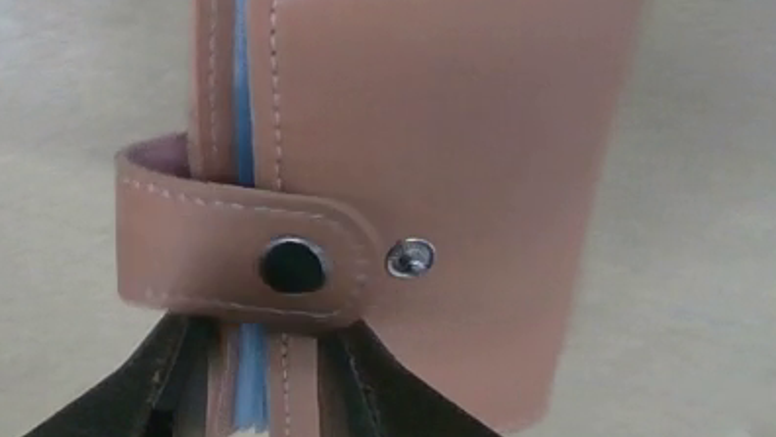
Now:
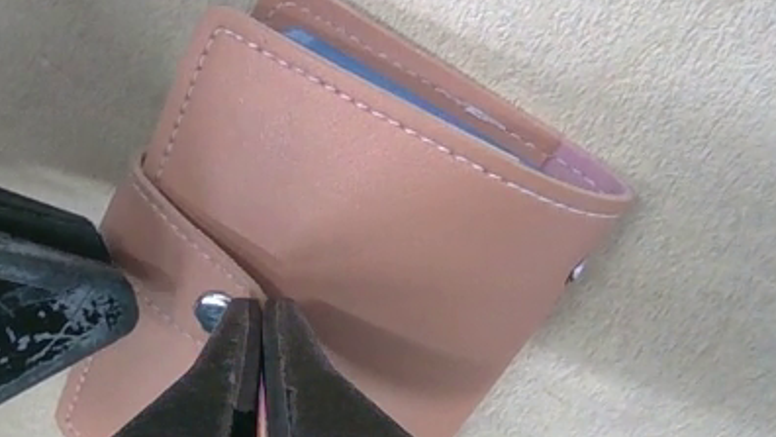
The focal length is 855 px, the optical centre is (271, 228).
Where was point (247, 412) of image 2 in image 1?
on the gripper
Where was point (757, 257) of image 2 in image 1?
out of view
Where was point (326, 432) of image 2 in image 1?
on the gripper
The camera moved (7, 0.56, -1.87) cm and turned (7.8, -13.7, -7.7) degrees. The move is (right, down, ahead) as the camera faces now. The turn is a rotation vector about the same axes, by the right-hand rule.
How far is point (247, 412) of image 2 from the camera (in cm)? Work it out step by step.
Match in image 1: it moves with the camera, so can't triangulate
Depth by eye ≈ 9.5 cm
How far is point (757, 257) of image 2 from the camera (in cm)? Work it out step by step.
Match in image 1: out of view, so can't triangulate
Depth by eye ≈ 14.7 cm
